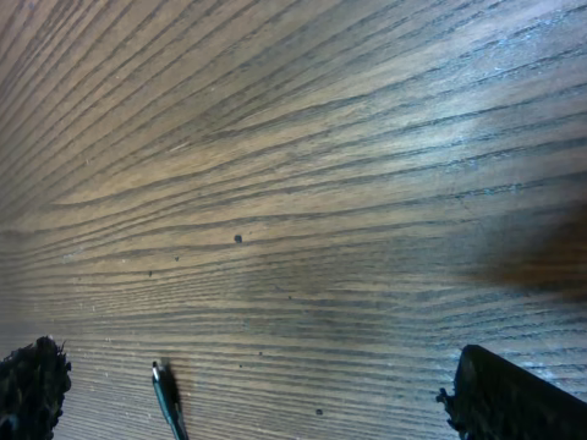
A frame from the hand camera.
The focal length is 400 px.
| estimated depth of pixel (324,304) | 15.1 centimetres |
| pixel (36,234) vs pixel (379,418) depth delta | 9.7 centimetres |
| 3D distance between pixel (36,234) and pixel (127,122) | 12.2 centimetres |
| pixel (143,381) z distance from camera | 21.9 centimetres |
